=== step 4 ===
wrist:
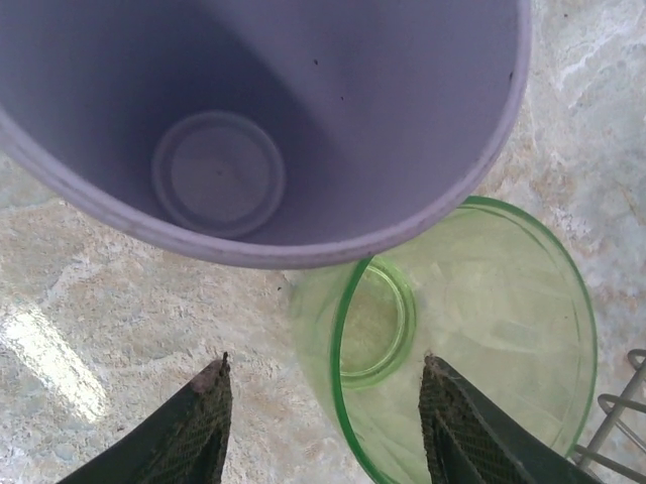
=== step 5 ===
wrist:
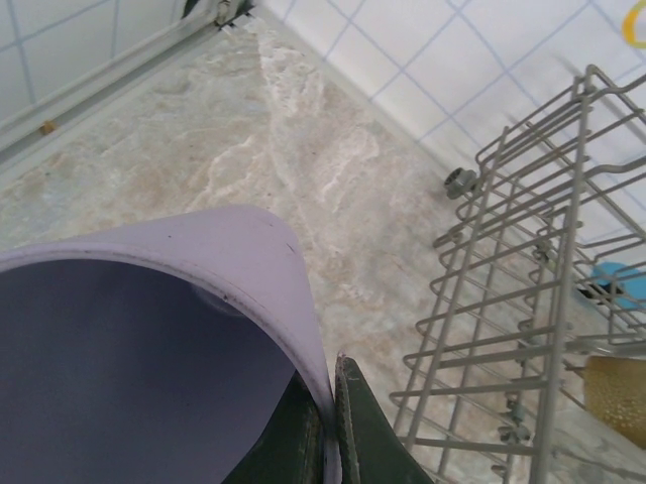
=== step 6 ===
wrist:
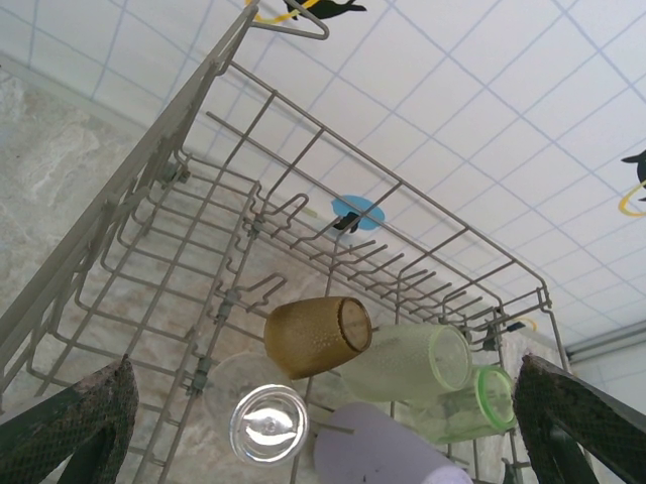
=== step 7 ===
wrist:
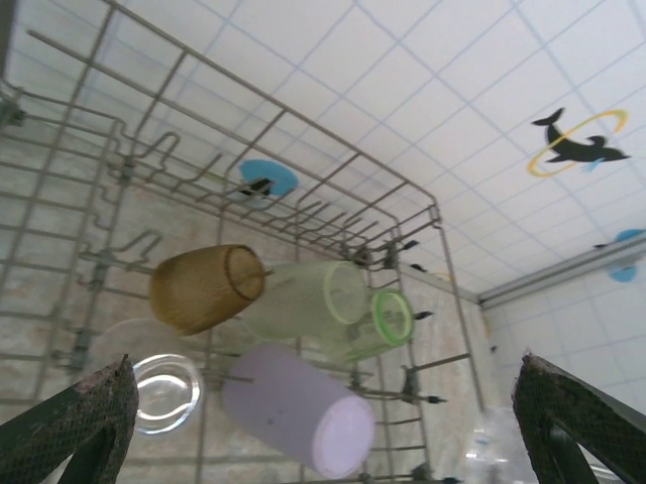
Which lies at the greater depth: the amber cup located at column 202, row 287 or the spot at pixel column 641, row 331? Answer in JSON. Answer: {"result": "spot at pixel column 641, row 331"}
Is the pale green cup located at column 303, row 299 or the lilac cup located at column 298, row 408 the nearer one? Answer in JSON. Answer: {"result": "lilac cup"}
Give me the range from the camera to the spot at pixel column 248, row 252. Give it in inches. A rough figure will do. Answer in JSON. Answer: {"result_in": 13}
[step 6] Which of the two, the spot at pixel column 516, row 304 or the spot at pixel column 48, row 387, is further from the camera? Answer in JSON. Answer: {"result": "spot at pixel column 516, row 304"}
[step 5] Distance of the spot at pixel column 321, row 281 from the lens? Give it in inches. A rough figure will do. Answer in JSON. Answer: {"result_in": 13}
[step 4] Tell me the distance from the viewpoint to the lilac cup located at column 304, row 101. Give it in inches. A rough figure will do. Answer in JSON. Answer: {"result_in": 6}
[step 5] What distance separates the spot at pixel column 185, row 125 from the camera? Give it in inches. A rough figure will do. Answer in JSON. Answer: {"result_in": 12}
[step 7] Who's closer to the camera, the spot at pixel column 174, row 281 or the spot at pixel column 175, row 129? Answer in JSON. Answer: {"result": "spot at pixel column 174, row 281"}
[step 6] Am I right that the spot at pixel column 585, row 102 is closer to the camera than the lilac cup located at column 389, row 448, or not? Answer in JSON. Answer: {"result": false}
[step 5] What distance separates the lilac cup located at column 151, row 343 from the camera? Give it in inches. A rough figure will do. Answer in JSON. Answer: {"result_in": 5}
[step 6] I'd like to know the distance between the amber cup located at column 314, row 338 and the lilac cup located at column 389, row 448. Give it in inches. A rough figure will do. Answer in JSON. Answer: {"result_in": 4}
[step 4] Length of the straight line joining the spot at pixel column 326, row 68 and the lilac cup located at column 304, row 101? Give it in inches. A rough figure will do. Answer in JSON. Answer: {"result_in": 1}
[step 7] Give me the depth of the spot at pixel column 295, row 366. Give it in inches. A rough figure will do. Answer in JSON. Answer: {"result_in": 13}
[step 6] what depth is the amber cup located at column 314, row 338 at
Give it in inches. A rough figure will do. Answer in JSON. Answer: {"result_in": 13}
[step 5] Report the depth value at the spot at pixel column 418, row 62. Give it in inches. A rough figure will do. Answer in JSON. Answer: {"result_in": 16}
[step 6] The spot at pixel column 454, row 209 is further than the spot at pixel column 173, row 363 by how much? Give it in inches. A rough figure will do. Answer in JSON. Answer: {"result_in": 9}
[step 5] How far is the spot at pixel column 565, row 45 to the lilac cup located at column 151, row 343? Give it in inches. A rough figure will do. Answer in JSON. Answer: {"result_in": 16}
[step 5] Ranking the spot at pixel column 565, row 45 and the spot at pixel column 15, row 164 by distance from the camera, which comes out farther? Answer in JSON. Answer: {"result": "spot at pixel column 565, row 45"}
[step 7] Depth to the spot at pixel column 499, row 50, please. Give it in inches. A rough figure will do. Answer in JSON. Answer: {"result_in": 16}
